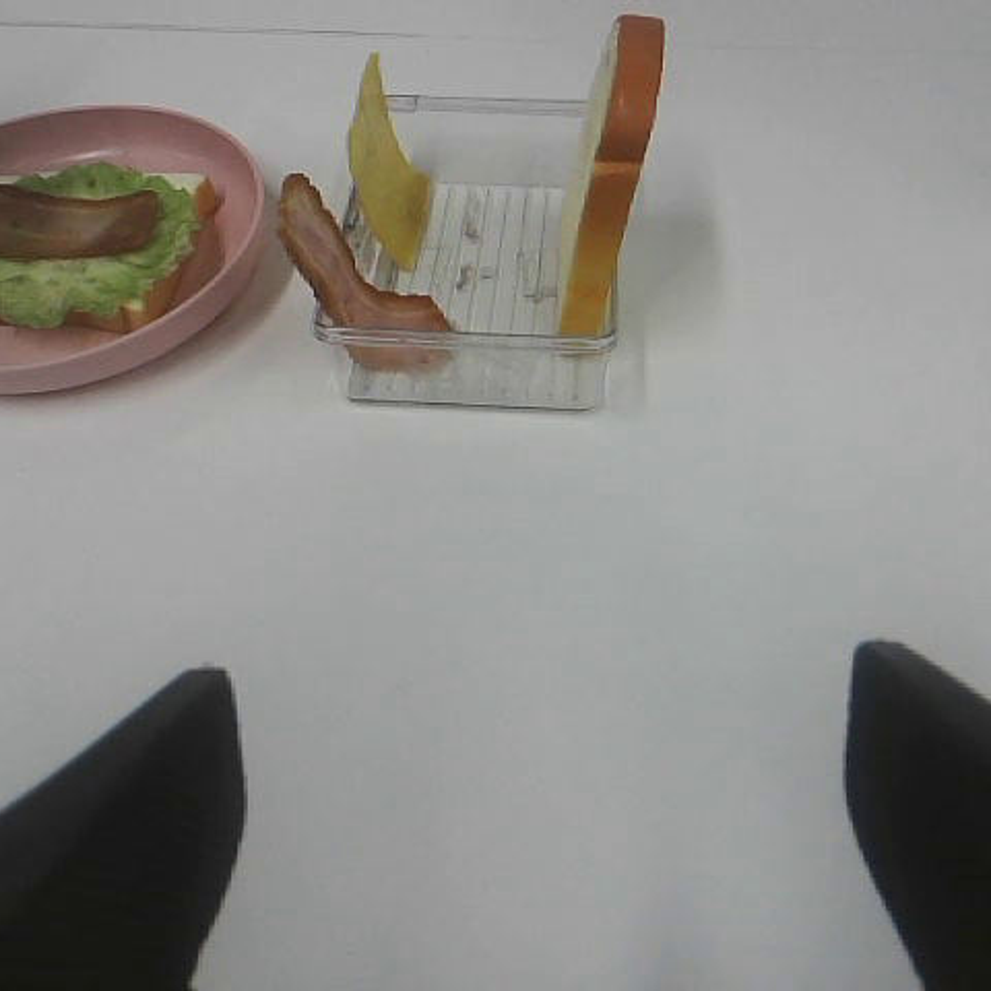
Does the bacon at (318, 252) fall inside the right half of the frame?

No

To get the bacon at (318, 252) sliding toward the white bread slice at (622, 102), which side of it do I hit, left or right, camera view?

Left

